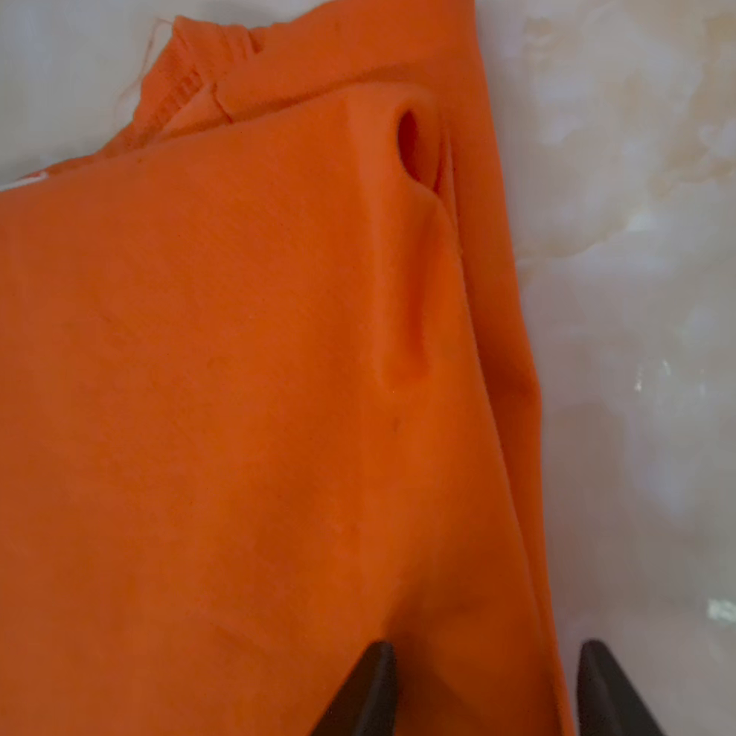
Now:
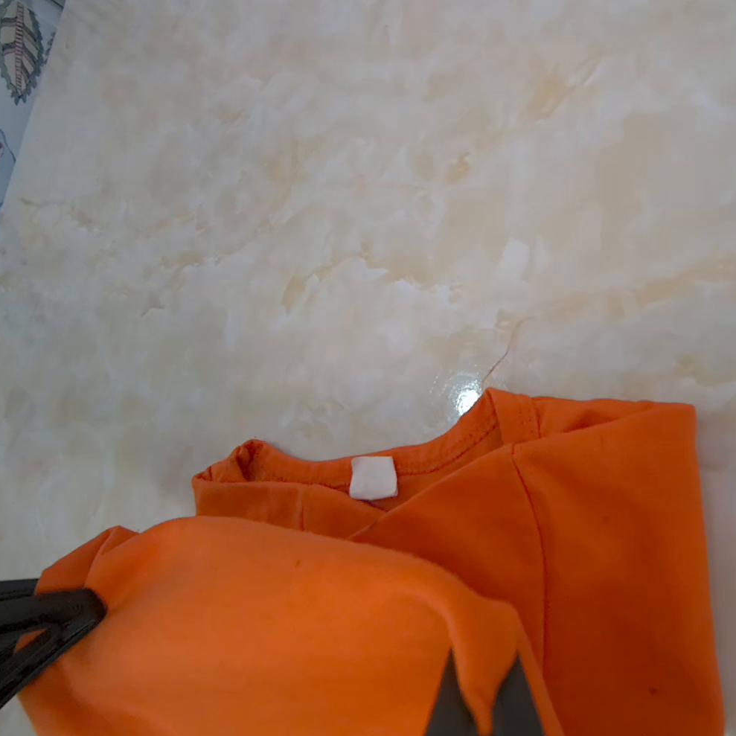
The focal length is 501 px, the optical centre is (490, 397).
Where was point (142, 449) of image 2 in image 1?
out of view
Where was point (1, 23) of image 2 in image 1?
out of view
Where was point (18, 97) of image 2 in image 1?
out of view
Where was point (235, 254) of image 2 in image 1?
out of view
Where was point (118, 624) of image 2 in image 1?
out of view
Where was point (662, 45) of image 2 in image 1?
out of view
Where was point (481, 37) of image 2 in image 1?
out of view
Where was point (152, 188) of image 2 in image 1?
out of view
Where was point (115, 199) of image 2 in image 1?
out of view
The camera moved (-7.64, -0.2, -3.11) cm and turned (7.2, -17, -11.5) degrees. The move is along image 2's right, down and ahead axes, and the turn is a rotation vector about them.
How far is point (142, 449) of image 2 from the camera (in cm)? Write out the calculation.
In image 1: out of view, so can't triangulate
Depth: about 32.7 cm
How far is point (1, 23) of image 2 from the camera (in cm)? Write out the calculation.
In image 1: out of view, so can't triangulate
Depth: about 49.1 cm
